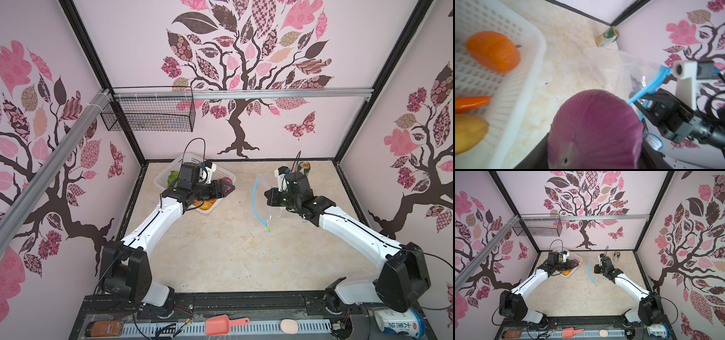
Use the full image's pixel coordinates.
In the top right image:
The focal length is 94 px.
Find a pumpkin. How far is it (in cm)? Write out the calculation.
Position in the image: (494, 51)
Opposite edges: (482, 65), (506, 35)
Apparent size = sqrt((506 - 482)^2 + (65 - 35)^2) = 38 px
Real size ≈ 7.2 cm
Depth = focal length * real size / apparent size = 94 * 7.2 / 38 = 17.8 cm
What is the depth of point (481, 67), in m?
0.20
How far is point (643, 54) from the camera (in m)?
0.67
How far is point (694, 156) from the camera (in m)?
0.58
